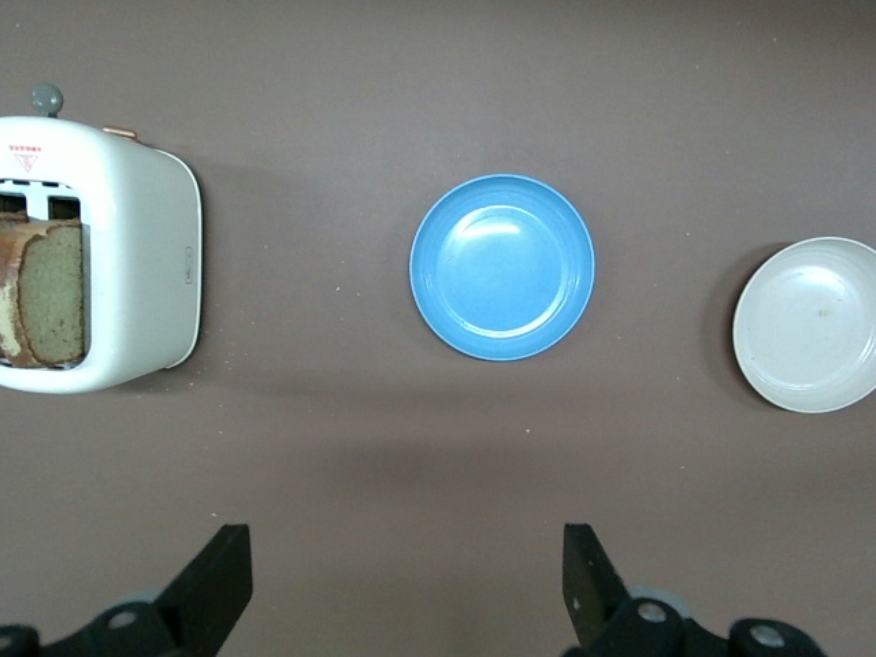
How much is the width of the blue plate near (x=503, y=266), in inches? Approximately 7.9 inches
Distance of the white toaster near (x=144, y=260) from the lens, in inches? Approximately 18.0 inches
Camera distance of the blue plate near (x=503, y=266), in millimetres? Approximately 585 millimetres
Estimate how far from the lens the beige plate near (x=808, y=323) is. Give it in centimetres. Approximately 60.6 centimetres
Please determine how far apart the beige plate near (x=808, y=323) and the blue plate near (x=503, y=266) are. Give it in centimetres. Approximately 36.1 centimetres
